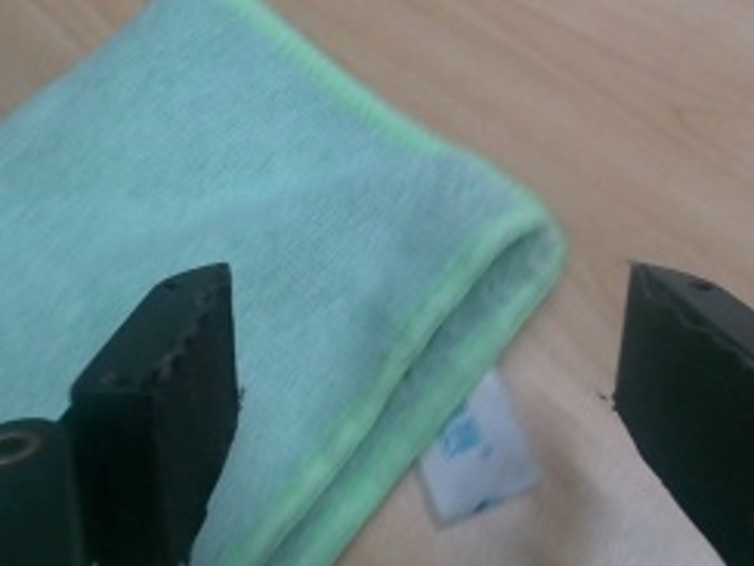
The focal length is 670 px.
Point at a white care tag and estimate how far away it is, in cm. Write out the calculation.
Position in the image: (477, 462)
Edge pixels: (422, 468), (517, 429)
Apparent span = √((517 − 422)² + (468 − 429)²) = 103 px
Physical span ≈ 2.0 cm
Depth = focal length × physical span / apparent span = 670 × 2.0 / 103 = 13.0 cm
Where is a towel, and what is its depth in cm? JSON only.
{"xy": [205, 153], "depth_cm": 15.5}
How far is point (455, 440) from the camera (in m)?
0.131
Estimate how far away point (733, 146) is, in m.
0.160
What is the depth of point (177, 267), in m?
0.141
